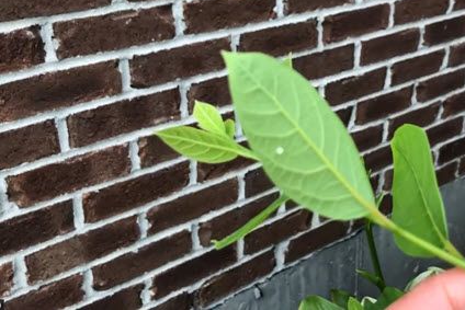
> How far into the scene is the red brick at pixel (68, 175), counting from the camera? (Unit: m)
Its depth is about 1.566 metres.
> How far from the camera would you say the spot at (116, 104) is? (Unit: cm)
Looks like 158.3 centimetres.
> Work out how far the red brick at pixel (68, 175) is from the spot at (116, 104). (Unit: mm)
It comes to 118 millimetres.
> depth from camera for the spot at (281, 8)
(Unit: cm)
Maybe 175.5 centimetres.
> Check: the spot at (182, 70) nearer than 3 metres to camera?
Yes.
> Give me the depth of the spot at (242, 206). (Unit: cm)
About 185.7 centimetres from the camera.
